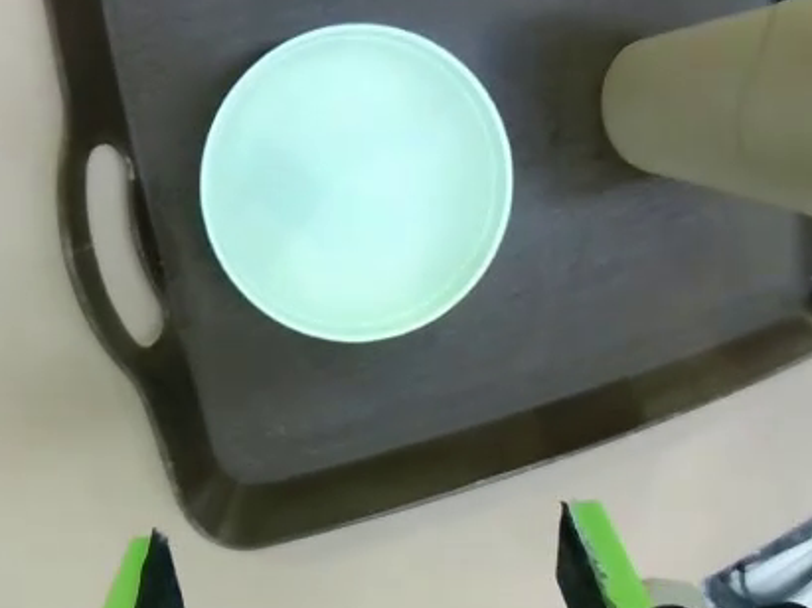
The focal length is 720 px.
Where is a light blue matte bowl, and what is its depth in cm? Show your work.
Position in the image: (356, 160)
Edges: (355, 24), (355, 340)
Span in pixels = 340 - 24 = 316 px
Actual span ≈ 12.7 cm
Depth = focal length * actual span / span in pixels = 720 * 12.7 / 316 = 28.9 cm
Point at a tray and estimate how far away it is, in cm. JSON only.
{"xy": [639, 297], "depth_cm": 36.7}
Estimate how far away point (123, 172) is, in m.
0.282
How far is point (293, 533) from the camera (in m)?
0.327
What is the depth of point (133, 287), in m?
0.293
